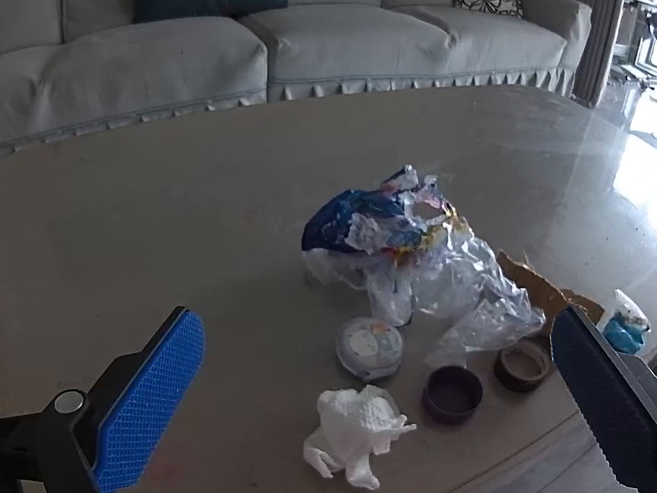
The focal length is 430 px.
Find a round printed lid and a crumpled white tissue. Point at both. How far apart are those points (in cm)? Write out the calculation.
Round printed lid: at (369, 347), depth ≈ 31.8 cm
Crumpled white tissue: at (354, 434), depth ≈ 24.2 cm
Offset in the image plane ≈ 3.5 cm
Depth offset = 31.8 − 24.2 = 7.6 cm
Total distance = √(offset in the image plane² + depth offset²) = √(3.5² + 7.6²) = 8.4 cm
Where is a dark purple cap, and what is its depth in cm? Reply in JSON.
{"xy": [451, 395], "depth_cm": 30.3}
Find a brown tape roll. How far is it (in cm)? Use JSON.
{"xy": [523, 365], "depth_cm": 32.9}
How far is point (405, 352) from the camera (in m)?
0.339
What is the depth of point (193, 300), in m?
0.357
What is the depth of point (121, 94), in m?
1.051
